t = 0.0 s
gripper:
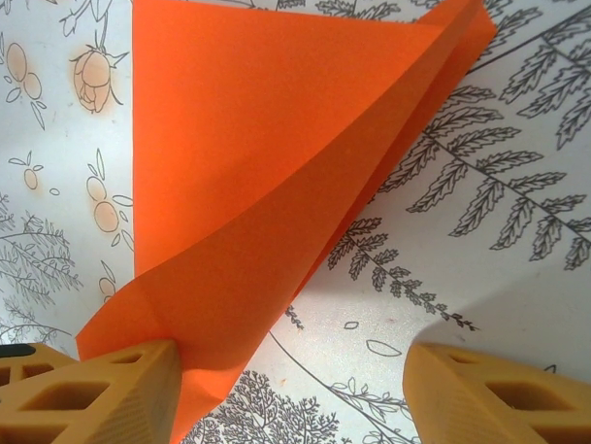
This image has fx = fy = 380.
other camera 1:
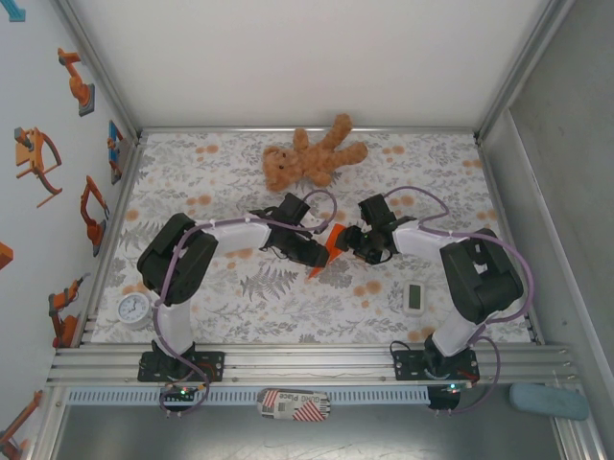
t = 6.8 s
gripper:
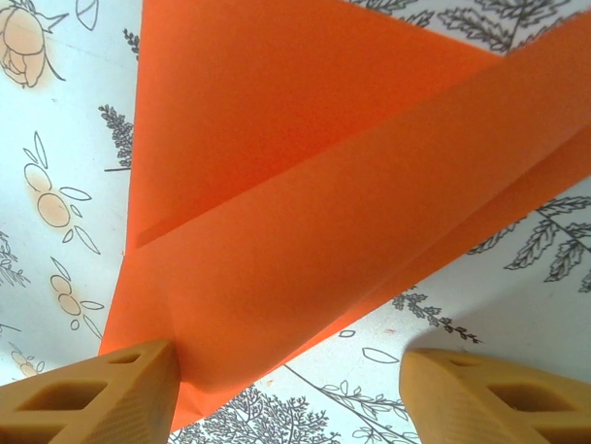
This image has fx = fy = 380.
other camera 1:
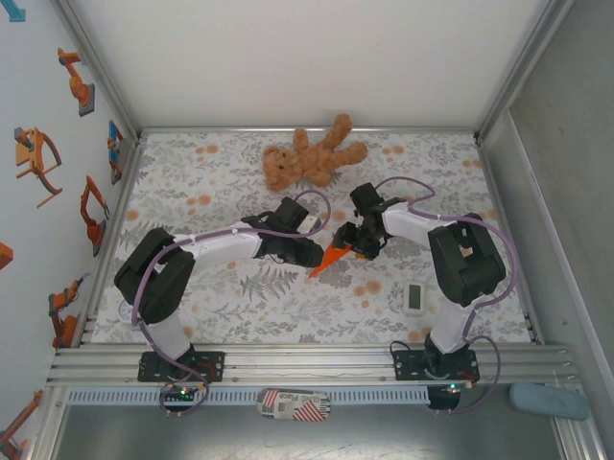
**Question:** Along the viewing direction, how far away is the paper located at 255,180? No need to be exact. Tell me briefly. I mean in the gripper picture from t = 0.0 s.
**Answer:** Estimated at 9 cm.

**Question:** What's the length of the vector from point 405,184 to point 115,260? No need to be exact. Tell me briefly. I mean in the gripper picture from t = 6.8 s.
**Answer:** Around 8 cm, point to point.

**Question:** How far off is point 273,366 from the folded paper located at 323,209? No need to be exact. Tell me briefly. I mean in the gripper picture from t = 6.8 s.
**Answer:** Just about 5 cm.

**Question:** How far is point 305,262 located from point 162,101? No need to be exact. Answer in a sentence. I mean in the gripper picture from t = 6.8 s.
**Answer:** My estimate is 5 cm.

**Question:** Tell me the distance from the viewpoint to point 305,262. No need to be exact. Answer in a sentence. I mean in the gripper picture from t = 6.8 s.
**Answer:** It's 8 cm away.

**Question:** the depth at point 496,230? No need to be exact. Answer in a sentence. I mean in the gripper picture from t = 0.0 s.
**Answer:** That's 7 cm.

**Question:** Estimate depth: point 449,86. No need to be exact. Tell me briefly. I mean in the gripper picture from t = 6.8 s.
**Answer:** About 6 cm.

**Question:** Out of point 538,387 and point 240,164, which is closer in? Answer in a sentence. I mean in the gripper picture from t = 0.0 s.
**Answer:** Point 538,387 is nearer.

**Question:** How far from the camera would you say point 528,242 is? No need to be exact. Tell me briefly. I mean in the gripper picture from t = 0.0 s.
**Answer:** 7 cm or so.

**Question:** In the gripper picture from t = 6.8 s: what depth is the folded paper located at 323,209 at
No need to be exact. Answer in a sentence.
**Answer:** I'd estimate 7 cm.

